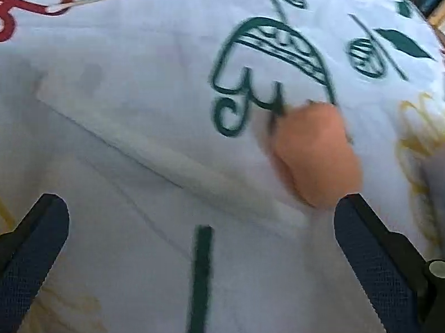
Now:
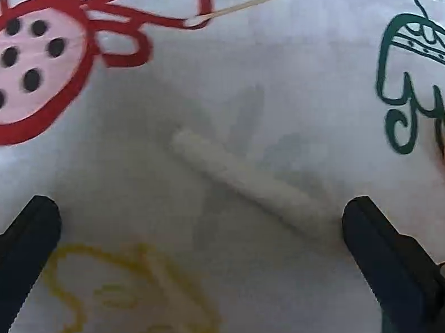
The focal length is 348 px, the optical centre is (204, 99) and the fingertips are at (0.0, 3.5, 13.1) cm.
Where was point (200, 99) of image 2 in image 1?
[47, 72]
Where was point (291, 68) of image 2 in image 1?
[131, 53]
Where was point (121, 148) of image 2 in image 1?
out of view
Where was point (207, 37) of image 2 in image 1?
[62, 23]
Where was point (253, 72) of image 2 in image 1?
[96, 53]
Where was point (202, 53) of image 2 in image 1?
[55, 35]
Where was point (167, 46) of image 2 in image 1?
[28, 27]
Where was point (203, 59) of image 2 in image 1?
[56, 40]
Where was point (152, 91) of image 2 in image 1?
[9, 62]
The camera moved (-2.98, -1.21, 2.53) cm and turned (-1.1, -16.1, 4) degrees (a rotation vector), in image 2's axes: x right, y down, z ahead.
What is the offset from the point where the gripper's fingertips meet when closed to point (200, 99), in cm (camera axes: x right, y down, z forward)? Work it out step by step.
Match in image 1: (47, 72)
Lens distortion: too large to triangulate
Depth ≈ 14.5 cm
Right of the camera = (x − centre x) × depth ÷ focal length = (200 − 204) × 14.5 ÷ 348 = -0.2 cm
Down from the camera = (y − centre y) × depth ÷ focal length = (99 − 99) × 14.5 ÷ 348 = 0.0 cm
From the fingertips = (right, down, depth) − fingertips = (-0.2, 0.0, 14.5) − (0.0, 3.5, 13.1) = (-0.2, -3.5, 1.4) cm
Between the fingers? no
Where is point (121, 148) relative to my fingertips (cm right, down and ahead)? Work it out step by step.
Match in image 1: out of view, so can't triangulate
Depth ≈ 12.9 cm
Right of the camera = (x − centre x) × depth ÷ focal length = (121 − 204) × 12.9 ÷ 348 = -3.1 cm
Down from the camera = (y − centre y) × depth ÷ focal length = (148 − 99) × 12.9 ÷ 348 = 1.8 cm
From the fingertips = (right, down, depth) − fingertips = (-3.1, 1.8, 12.9) − (0.0, 3.5, 13.1) = (-3.1, -1.7, -0.2) cm
Between the fingers? maybe
